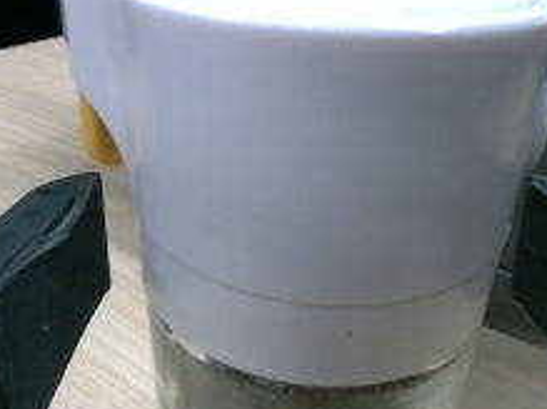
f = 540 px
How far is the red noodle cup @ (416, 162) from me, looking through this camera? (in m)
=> Not in frame
